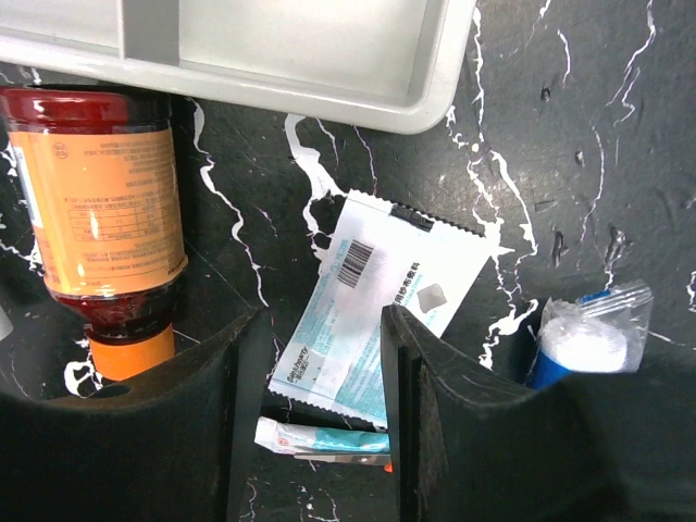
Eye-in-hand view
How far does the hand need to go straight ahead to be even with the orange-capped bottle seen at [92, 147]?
Approximately 1.6 cm

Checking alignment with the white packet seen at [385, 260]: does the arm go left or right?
Right

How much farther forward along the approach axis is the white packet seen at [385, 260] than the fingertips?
Approximately 2.5 cm

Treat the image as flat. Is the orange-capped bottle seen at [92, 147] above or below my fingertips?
Above

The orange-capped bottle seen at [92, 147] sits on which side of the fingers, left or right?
Left

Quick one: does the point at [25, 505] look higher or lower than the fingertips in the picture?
Lower

